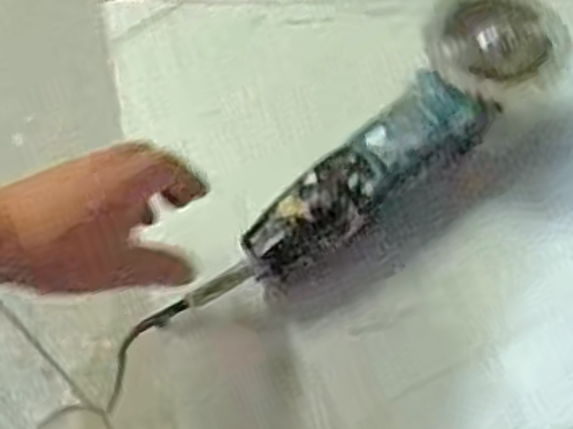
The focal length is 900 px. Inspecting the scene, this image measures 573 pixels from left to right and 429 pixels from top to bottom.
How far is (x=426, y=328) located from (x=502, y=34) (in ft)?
0.736

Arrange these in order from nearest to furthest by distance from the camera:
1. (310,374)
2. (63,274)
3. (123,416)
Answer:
(63,274), (310,374), (123,416)

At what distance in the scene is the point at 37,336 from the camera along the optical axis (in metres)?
1.459

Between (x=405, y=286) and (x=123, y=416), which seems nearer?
(x=405, y=286)

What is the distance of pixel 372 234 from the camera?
0.649 metres

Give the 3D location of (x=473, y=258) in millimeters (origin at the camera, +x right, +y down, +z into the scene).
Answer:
(136, 33, 655)

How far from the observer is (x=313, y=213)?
614mm

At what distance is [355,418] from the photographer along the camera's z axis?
0.594m

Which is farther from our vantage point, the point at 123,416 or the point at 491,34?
the point at 123,416

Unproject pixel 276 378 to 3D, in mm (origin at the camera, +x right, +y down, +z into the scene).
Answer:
(-7, 111, 605)

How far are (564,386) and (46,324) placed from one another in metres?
1.035

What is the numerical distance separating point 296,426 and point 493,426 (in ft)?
0.430

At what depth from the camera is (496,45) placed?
674 mm

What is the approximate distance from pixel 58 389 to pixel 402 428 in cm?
95.2

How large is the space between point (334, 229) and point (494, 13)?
0.203 meters

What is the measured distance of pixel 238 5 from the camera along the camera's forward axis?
2.553 feet

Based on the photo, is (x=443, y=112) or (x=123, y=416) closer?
(x=443, y=112)

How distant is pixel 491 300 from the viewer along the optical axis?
639mm

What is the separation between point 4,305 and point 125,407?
0.273 metres

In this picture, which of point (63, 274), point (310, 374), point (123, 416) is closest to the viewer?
point (63, 274)

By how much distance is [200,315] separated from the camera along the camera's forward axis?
0.618 metres

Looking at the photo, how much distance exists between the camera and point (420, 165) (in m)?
0.661

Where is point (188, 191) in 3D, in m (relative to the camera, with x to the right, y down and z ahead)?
(-0.061, -0.014, 0.556)
